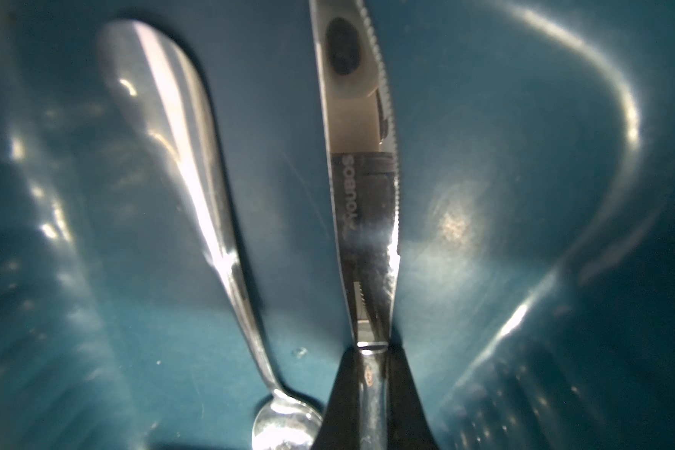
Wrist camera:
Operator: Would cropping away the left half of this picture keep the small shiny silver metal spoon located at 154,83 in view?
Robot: no
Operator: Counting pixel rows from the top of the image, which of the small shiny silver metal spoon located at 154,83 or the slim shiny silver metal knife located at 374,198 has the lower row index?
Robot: the small shiny silver metal spoon
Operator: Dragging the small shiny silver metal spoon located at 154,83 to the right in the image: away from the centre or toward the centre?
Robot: toward the centre
